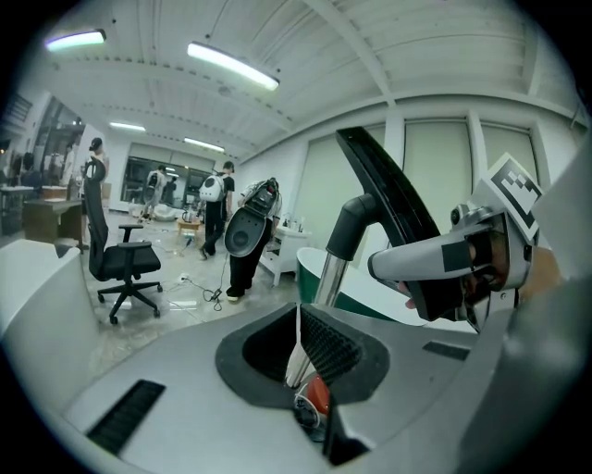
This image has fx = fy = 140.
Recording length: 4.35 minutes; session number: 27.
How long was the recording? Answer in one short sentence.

The recording was 4.35 minutes long.

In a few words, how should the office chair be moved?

Roll it gently, avoiding the floor cable.

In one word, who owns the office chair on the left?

Unknown

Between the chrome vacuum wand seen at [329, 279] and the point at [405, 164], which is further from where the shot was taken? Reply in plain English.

The point at [405, 164] is further.

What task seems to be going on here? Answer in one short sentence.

Someone seems to be handling a long black object joined to a shiny metal tube.

